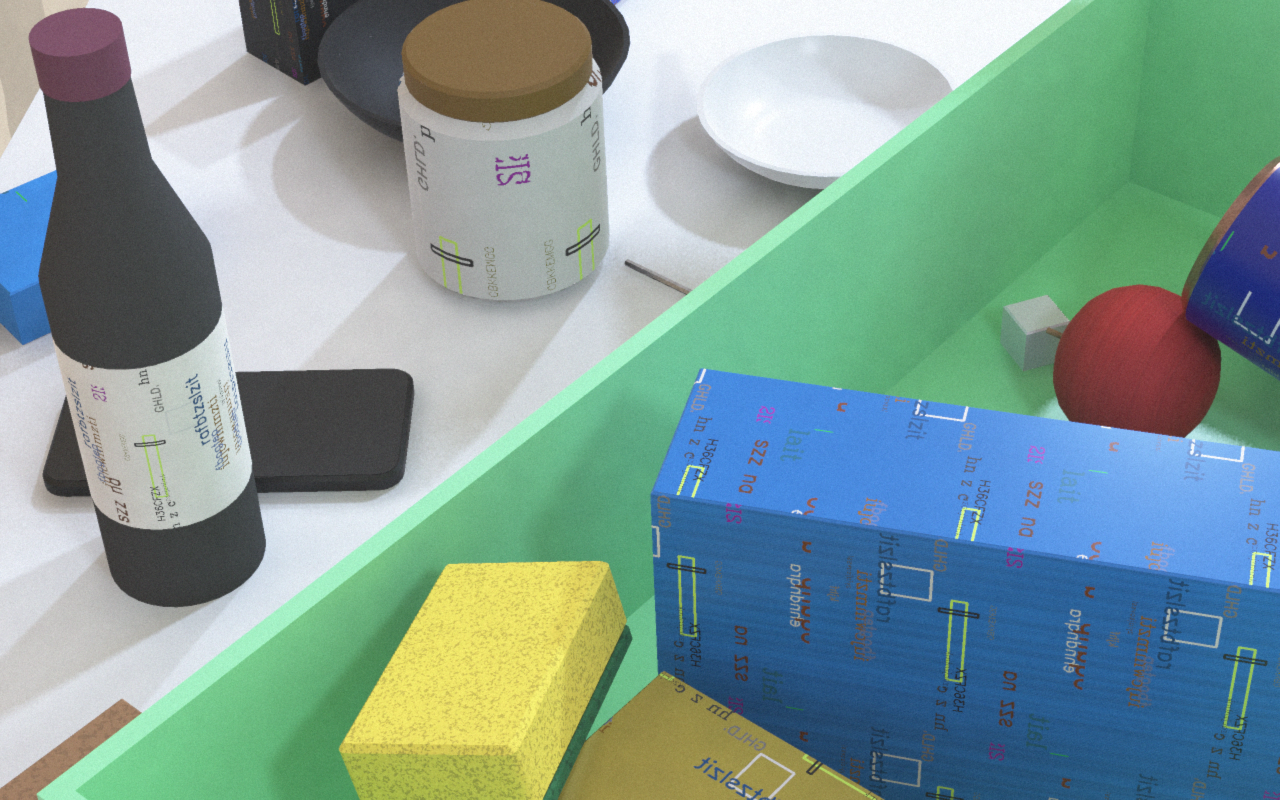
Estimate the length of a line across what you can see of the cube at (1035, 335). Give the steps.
Real size ≈ 2.8 cm
Edge pixels: (1026, 300), (1044, 365)
Size in the image = sqrt((1044 - 1026)^2 + (365 - 300)^2) = 67 px
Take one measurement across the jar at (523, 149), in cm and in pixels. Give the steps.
Real size ≈ 8.4 cm
Edge pixels: (405, 155), (604, 145)
Size in the image = sqrt((604 - 405)^2 + (155 - 145)^2) = 199 px
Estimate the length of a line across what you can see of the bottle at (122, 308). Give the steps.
Real size ≈ 5.9 cm
Edge pixels: (50, 326), (218, 286)
Size in the image = sqrt((218 - 50)^2 + (326 - 286)^2) = 173 px
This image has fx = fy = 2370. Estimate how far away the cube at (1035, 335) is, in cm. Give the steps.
Distance from the camera = focal length * real size / size in the image = 2370 * 2.8 / 67 = 99.0 cm
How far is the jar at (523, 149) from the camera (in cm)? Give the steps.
Distance from the camera = focal length * real size / size in the image = 2370 * 8.4 / 199 = 100.0 cm
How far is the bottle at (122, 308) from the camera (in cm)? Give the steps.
Distance from the camera = focal length * real size / size in the image = 2370 * 5.9 / 173 = 80.8 cm
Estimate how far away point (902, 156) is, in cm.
89.4
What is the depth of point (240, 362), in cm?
99.9
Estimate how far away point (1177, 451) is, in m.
0.698
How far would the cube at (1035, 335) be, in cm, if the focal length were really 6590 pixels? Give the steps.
Distance from the camera = focal length * real size / size in the image = 6590 * 2.8 / 67 = 275.4 cm
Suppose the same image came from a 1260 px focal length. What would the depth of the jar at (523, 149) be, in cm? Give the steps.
Distance from the camera = focal length * real size / size in the image = 1260 * 8.4 / 199 = 53.2 cm
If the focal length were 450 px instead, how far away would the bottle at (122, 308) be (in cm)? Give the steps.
Distance from the camera = focal length * real size / size in the image = 450 * 5.9 / 173 = 15.3 cm
